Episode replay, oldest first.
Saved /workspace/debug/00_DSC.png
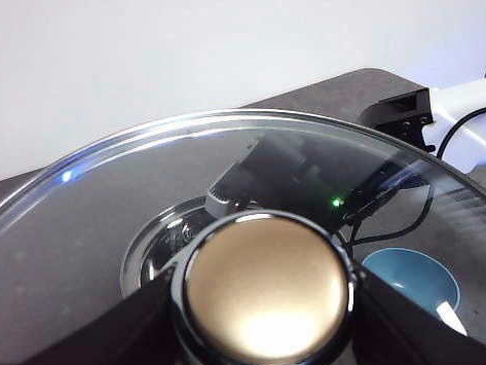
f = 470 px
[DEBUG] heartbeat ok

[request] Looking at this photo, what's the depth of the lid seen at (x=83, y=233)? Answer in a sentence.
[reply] The distance between the lens and the lid seen at (x=83, y=233) is 7.8 inches.
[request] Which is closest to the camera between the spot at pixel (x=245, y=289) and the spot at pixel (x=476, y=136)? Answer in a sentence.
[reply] The spot at pixel (x=245, y=289) and the spot at pixel (x=476, y=136) differ in depth, and the closer of them is the spot at pixel (x=245, y=289).
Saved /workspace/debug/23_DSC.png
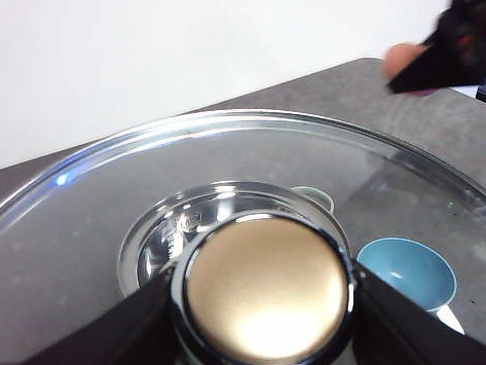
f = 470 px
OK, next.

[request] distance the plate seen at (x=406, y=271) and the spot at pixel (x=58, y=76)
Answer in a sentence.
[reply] The actual distance between the plate seen at (x=406, y=271) and the spot at pixel (x=58, y=76) is close to 25.6 inches.
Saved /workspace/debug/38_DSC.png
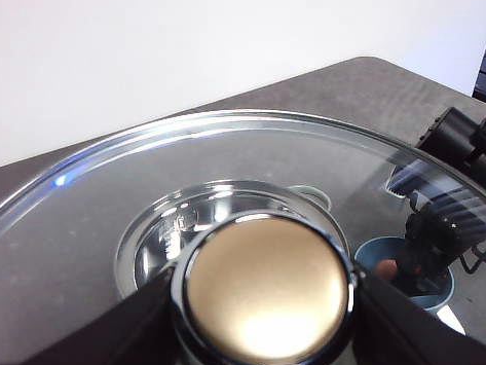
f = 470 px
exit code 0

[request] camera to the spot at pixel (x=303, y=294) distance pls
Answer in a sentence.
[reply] As far as I can tell, the spot at pixel (x=303, y=294) is 4.0 inches from the camera.
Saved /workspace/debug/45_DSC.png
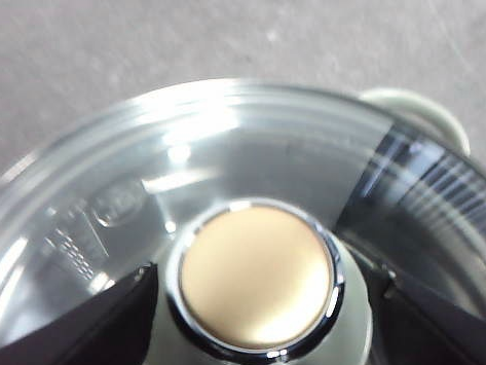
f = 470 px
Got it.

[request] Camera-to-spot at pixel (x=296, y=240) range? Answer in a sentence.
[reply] As far as I can tell, the spot at pixel (x=296, y=240) is 5.0 inches from the camera.
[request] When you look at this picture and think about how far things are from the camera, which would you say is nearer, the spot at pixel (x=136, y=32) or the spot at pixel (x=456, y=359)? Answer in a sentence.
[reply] Depth-wise, of the spot at pixel (x=136, y=32) and the spot at pixel (x=456, y=359), the nearer is the spot at pixel (x=456, y=359).
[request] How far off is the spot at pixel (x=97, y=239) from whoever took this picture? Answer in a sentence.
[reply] The spot at pixel (x=97, y=239) has a depth from the camera of 8.4 inches.
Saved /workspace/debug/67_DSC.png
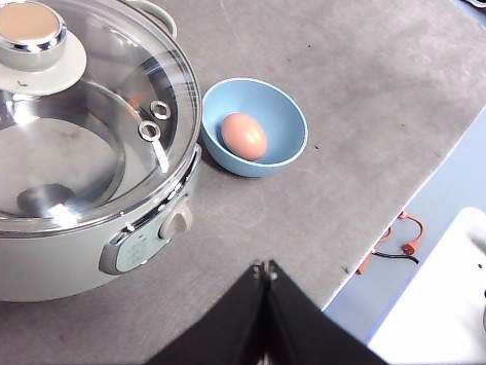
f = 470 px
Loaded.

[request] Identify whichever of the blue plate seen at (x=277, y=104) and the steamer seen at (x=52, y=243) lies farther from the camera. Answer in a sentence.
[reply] Checking the blue plate seen at (x=277, y=104) against the steamer seen at (x=52, y=243), the farther from the camera turns out to be the blue plate.
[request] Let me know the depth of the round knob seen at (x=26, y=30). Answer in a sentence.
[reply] The image puts the round knob seen at (x=26, y=30) at a depth of 11.7 inches.
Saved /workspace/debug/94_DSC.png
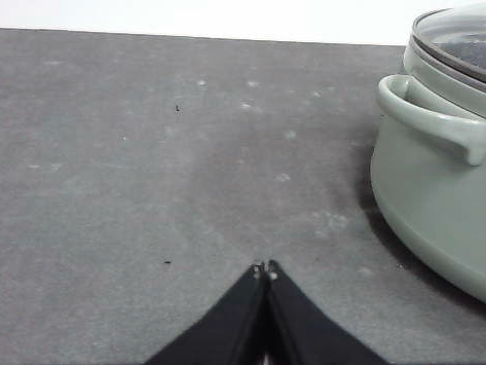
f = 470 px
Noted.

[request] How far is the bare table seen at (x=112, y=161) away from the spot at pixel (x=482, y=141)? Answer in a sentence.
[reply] The distance from the bare table seen at (x=112, y=161) to the spot at pixel (x=482, y=141) is 11.8 inches.
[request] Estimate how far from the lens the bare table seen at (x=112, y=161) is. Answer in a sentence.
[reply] Relative to the camera, the bare table seen at (x=112, y=161) sits at a depth of 16.4 inches.
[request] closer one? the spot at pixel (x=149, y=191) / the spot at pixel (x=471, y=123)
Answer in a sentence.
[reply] Out of the spot at pixel (x=149, y=191) and the spot at pixel (x=471, y=123), closest to the camera is the spot at pixel (x=471, y=123).
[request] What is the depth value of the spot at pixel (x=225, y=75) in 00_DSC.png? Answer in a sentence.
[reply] As far as I can tell, the spot at pixel (x=225, y=75) in 00_DSC.png is 40.3 inches from the camera.
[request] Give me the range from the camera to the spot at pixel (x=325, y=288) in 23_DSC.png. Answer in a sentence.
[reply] The spot at pixel (x=325, y=288) in 23_DSC.png sits 4.0 inches from the camera.
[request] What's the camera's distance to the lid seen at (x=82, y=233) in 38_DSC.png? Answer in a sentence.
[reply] Seen from the camera, the lid seen at (x=82, y=233) in 38_DSC.png lies at a depth of 7.8 inches.
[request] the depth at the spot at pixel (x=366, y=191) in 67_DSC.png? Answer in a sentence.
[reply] As far as I can tell, the spot at pixel (x=366, y=191) in 67_DSC.png is 21.9 inches from the camera.
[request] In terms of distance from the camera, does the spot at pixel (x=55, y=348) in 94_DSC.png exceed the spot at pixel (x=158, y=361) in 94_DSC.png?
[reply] yep
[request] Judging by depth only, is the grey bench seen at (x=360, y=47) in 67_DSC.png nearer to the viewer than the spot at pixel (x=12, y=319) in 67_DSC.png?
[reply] nope
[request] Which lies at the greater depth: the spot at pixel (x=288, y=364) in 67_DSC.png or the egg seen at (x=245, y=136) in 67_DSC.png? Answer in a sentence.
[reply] Looking at the spot at pixel (x=288, y=364) in 67_DSC.png and the egg seen at (x=245, y=136) in 67_DSC.png, the one further back is the egg seen at (x=245, y=136) in 67_DSC.png.
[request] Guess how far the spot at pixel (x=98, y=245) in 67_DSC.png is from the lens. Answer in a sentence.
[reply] The distance from the camera to the spot at pixel (x=98, y=245) in 67_DSC.png is 12.7 inches.
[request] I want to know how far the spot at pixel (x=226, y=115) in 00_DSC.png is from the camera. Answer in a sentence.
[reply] The spot at pixel (x=226, y=115) in 00_DSC.png has a depth from the camera of 9.1 inches.
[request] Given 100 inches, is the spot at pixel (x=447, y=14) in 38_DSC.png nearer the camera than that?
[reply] yep
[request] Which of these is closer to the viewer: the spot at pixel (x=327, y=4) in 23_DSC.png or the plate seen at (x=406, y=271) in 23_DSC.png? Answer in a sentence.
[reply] Between the spot at pixel (x=327, y=4) in 23_DSC.png and the plate seen at (x=406, y=271) in 23_DSC.png, the one more in the foreground is the plate seen at (x=406, y=271) in 23_DSC.png.
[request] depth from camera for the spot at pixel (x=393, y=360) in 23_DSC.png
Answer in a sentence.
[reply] Along the camera's viewing axis, the spot at pixel (x=393, y=360) in 23_DSC.png is 3.6 inches out.
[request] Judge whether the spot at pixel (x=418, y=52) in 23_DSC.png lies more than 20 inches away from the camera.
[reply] nope
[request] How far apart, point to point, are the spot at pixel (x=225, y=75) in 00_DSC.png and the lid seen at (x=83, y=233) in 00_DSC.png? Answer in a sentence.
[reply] Between the spot at pixel (x=225, y=75) in 00_DSC.png and the lid seen at (x=83, y=233) in 00_DSC.png, the distance is 34.0 inches.
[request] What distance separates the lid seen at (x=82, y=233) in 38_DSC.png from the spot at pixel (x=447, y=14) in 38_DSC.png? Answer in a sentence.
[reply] distance from the lid seen at (x=82, y=233) in 38_DSC.png to the spot at pixel (x=447, y=14) in 38_DSC.png is roughly 58.9 inches
